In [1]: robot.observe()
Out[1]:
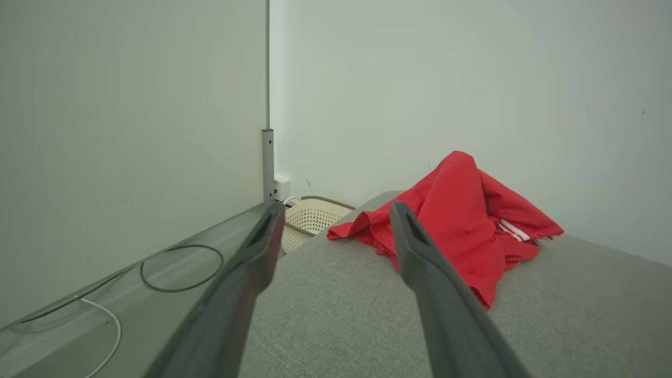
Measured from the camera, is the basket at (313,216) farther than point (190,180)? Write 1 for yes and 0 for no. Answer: 1
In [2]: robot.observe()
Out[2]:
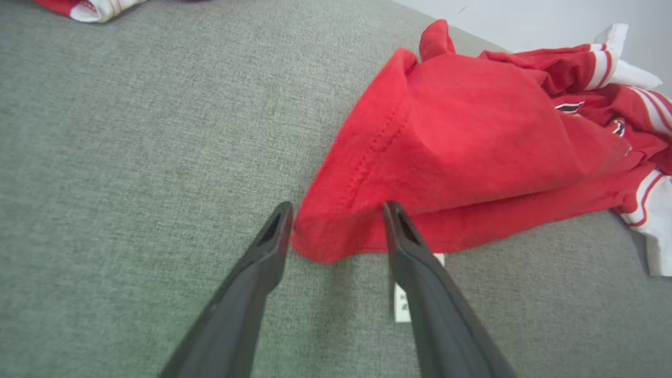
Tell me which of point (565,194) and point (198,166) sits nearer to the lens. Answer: point (198,166)
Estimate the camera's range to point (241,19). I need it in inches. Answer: 6.8 inches
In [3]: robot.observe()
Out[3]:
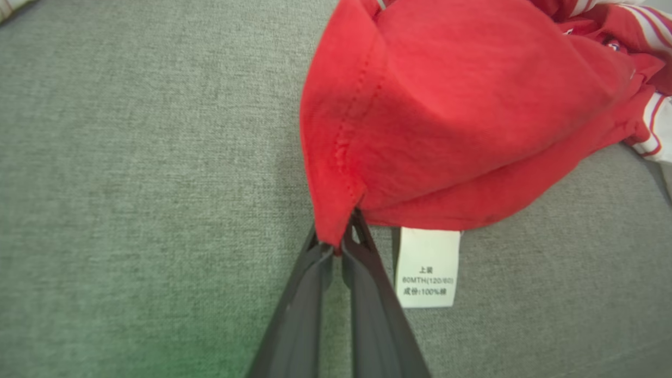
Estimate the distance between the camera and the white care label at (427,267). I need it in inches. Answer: 4.2 inches
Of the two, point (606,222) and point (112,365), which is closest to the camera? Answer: point (112,365)
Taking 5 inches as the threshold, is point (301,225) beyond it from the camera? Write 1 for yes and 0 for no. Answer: 0
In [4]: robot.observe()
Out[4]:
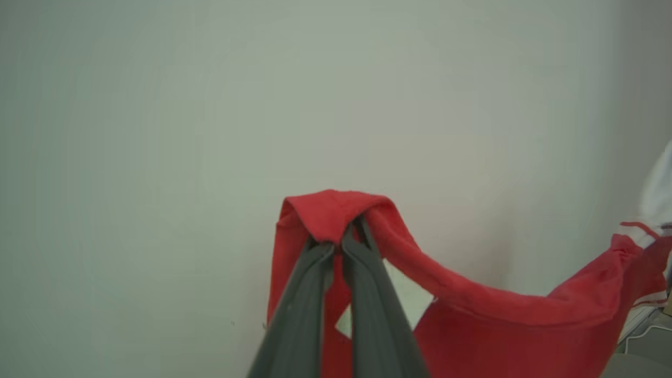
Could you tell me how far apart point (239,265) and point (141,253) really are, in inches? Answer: 2.8 inches
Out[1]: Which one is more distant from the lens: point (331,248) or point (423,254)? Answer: point (331,248)
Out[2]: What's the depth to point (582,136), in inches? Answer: 5.6 inches
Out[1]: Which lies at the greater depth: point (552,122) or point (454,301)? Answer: point (552,122)
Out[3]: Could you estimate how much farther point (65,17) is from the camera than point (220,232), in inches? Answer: 1.0 inches
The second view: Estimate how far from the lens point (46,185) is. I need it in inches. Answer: 3.8 inches
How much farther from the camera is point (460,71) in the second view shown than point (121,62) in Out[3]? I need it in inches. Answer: 1.2 inches
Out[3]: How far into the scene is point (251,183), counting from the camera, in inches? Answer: 4.0 inches
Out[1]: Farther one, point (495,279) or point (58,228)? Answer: point (58,228)
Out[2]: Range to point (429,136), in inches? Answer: 4.3 inches
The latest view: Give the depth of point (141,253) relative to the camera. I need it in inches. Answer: 7.5 inches
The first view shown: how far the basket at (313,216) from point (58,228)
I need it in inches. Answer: 25.2 inches
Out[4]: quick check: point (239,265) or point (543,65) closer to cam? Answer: point (239,265)
